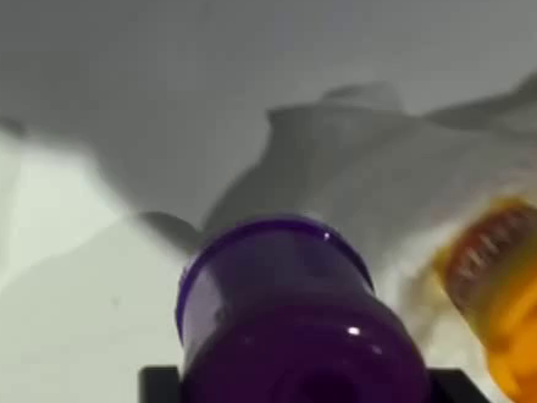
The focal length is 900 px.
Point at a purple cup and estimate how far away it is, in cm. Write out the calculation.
Position in the image: (303, 366)
Opposite edges: (183, 377), (421, 359)
Size in the image = √((421 - 183)² + (377 - 359)²) = 239 px
Real size ≈ 4.1 cm
Depth = focal length · real size / size in the image = 900 · 4.1 / 239 = 15.4 cm
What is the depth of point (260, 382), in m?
0.154
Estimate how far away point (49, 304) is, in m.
0.277
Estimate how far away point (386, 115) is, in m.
0.258
